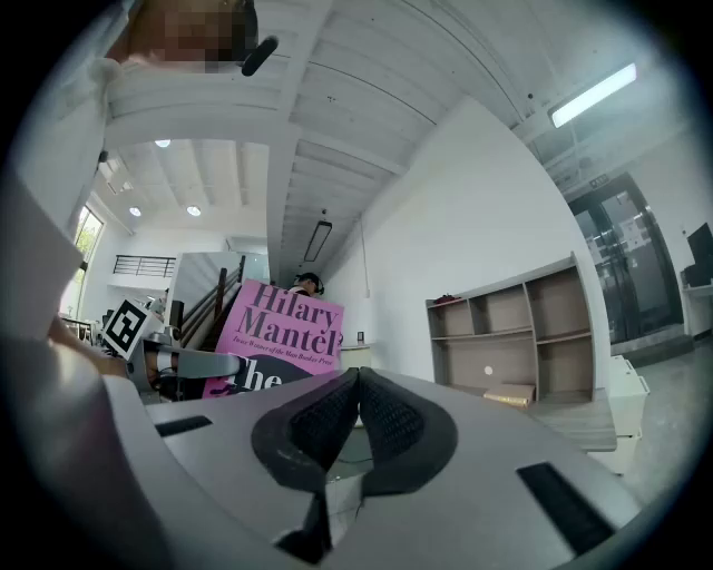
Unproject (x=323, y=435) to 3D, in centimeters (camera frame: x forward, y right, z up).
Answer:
(6.7, -1.8, -7.7)

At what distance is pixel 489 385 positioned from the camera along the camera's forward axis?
72.0 centimetres

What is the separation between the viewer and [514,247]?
2.278 feet

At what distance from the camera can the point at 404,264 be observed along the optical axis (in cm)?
153.7

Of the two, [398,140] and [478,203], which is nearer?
[478,203]

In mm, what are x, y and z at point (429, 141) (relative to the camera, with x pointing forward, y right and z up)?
(1244, 669, 1360)

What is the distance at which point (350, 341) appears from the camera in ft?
8.289

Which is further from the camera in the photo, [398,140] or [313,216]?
[313,216]

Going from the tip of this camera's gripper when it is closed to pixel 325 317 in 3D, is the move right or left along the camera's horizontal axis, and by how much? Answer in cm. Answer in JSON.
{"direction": "left", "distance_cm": 4.7}

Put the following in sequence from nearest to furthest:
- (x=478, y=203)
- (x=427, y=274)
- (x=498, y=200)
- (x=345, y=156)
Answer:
(x=498, y=200), (x=478, y=203), (x=427, y=274), (x=345, y=156)

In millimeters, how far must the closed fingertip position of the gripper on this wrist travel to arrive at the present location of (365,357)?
1511

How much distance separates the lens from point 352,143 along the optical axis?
4.372ft

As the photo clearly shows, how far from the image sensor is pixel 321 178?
1870 millimetres

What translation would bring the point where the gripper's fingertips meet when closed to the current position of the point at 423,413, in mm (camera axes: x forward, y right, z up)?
(-50, 34, 0)

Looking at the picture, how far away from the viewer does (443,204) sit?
3.741 ft

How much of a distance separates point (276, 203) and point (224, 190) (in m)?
0.916

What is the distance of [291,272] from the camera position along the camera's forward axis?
4470mm

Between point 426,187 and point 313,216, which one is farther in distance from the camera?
point 313,216

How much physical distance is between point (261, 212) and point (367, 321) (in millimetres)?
2414

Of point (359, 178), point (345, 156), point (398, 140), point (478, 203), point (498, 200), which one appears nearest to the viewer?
point (498, 200)

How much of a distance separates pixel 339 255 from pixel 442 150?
2585 millimetres

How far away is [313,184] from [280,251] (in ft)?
5.765

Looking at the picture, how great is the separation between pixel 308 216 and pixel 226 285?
465.7 centimetres

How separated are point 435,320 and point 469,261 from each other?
1.478ft

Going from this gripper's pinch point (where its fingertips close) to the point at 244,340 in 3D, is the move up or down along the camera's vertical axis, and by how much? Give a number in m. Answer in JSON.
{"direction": "down", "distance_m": 0.023}

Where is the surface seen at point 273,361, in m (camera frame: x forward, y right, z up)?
(0.205, -0.117, -0.105)

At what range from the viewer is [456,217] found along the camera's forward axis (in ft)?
3.421
